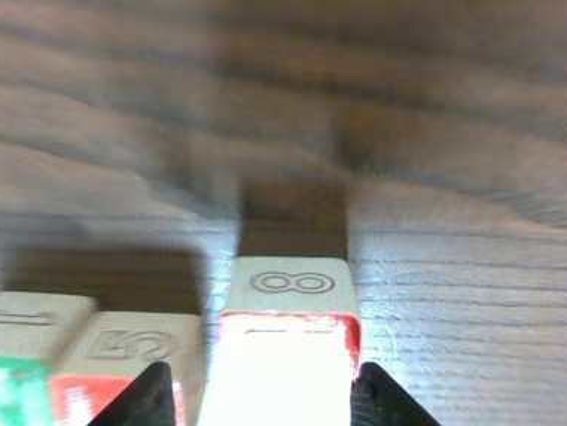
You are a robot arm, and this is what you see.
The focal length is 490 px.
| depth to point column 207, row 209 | 13 cm |
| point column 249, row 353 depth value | 10 cm |
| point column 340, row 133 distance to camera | 12 cm |
